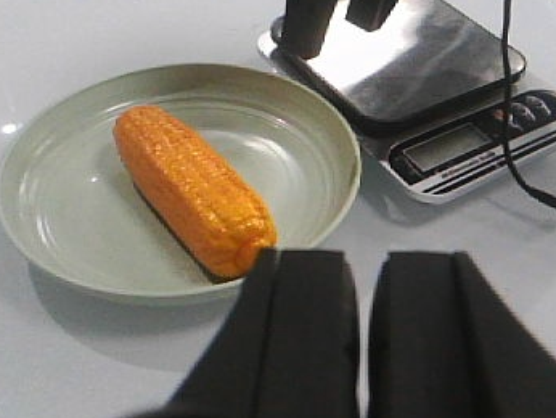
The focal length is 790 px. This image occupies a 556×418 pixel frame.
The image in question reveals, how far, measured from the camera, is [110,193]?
0.464 meters

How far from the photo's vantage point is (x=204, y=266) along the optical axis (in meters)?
0.402

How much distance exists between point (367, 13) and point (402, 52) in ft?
0.229

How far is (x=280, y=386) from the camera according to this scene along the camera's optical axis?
86mm

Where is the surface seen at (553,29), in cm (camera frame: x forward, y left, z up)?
(61.1, -22.3, 14.4)

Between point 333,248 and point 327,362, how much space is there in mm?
353

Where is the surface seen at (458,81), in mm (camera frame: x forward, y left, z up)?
(493, -116, 81)

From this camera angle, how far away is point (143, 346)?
399 mm

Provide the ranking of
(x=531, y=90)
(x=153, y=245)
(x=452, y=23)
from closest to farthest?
1. (x=153, y=245)
2. (x=531, y=90)
3. (x=452, y=23)

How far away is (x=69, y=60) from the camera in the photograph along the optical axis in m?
0.584

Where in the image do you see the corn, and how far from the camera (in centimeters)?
[193, 185], 41.4 centimeters

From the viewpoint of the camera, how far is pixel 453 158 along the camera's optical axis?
45.7 cm

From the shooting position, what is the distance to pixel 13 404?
380 mm

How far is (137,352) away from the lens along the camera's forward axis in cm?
39.6

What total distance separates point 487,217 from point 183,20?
0.303 metres

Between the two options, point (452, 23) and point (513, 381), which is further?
point (452, 23)

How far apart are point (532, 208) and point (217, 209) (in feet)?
0.629

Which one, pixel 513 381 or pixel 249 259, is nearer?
pixel 513 381
